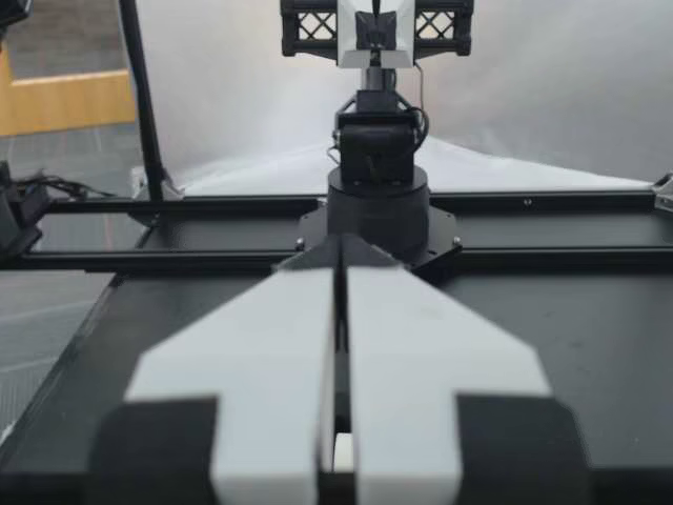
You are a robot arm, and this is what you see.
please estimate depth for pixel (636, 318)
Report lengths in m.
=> ~0.68 meters
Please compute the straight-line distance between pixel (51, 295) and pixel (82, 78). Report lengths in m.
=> ~1.40 meters
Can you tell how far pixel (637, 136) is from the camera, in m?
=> ~1.07 meters
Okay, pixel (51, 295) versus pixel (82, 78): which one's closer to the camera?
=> Pixel (51, 295)
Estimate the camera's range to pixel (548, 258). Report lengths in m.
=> ~0.78 meters
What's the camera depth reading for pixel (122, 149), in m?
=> ~2.80 meters
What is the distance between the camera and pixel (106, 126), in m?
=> ~3.09 meters
